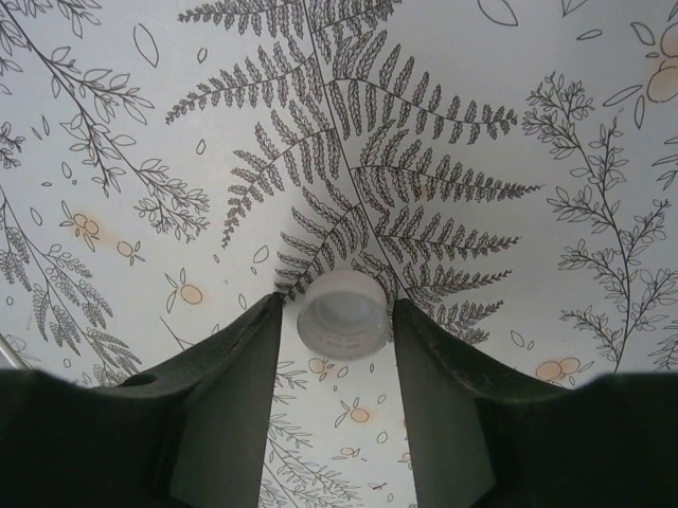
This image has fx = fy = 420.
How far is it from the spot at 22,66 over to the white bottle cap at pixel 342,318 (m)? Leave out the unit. 0.123
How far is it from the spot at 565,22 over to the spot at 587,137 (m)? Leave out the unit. 0.031
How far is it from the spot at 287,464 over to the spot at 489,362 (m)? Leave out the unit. 0.151
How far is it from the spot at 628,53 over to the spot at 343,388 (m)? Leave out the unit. 0.147
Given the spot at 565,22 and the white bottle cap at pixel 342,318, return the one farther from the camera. white bottle cap at pixel 342,318
